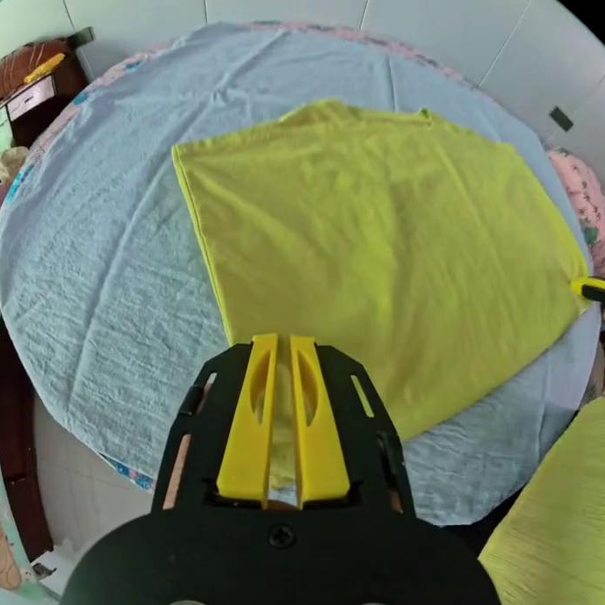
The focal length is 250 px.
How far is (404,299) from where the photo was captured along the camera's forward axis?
25.2cm

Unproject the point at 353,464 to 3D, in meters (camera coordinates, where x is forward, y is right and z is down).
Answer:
(0.062, 0.016, 0.046)

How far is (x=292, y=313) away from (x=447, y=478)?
0.253 m

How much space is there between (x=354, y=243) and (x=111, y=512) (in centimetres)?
175.8

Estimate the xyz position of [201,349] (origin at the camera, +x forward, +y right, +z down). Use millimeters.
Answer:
(220, -96, 43)

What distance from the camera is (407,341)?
23.9 cm

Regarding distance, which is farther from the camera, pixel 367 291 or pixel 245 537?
pixel 367 291

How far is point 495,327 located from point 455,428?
0.138 metres

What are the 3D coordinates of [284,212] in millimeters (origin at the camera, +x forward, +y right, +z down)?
(264, -19, -99)

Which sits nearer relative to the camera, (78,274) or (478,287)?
(78,274)

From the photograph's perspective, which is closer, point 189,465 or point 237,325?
point 189,465

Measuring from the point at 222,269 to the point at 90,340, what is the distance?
0.552ft

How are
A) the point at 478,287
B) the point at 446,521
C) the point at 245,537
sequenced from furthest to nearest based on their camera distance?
the point at 478,287
the point at 446,521
the point at 245,537

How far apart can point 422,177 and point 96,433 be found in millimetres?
514

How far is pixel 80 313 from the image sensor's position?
21.0cm

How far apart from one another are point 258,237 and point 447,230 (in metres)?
0.242

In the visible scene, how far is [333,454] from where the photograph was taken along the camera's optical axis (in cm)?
6.5

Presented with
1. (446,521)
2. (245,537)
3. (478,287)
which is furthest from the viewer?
(478,287)

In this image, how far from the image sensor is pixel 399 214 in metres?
0.288

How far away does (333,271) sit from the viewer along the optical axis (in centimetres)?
25.0

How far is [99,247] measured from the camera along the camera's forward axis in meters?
0.238

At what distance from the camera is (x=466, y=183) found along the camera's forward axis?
34.4cm

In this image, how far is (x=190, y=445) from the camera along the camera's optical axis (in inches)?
2.42
